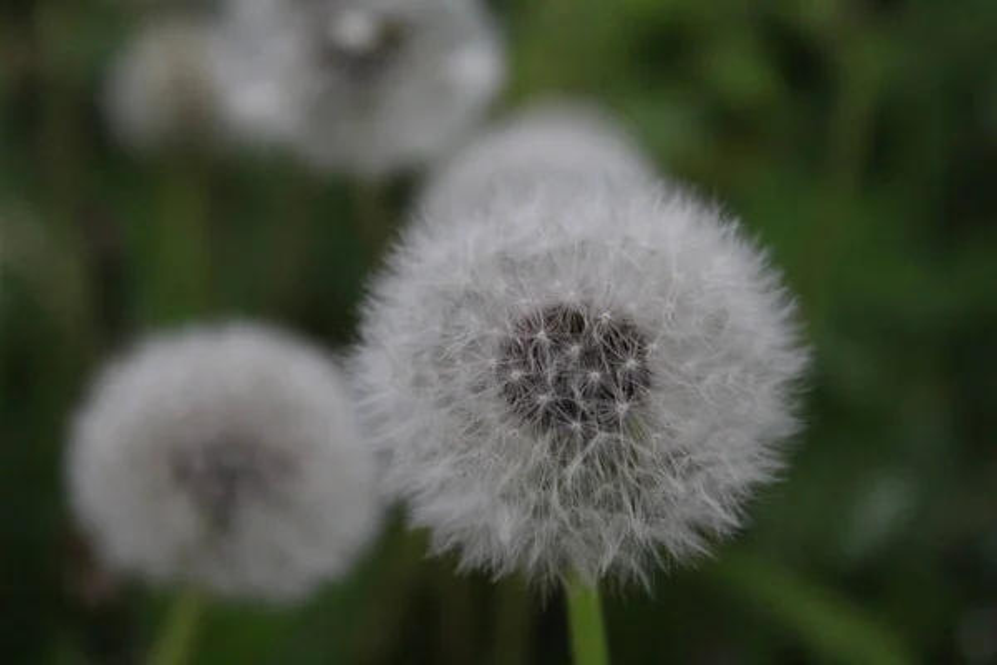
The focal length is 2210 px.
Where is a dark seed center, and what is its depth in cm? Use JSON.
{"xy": [574, 369], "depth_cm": 22.5}
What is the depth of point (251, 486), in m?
0.287
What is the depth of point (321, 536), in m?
0.291
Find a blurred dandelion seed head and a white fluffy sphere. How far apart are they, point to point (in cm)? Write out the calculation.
Blurred dandelion seed head: pixel (225, 464), depth ≈ 28.7 cm
White fluffy sphere: pixel (579, 378), depth ≈ 22.5 cm
Gap across the image ≈ 4.6 cm
Depth gap = 28.7 - 22.5 = 6.2 cm
Total distance = √(gap across the image² + depth gap²) = √(4.6² + 6.2²) = 7.7 cm
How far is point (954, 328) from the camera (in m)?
0.352
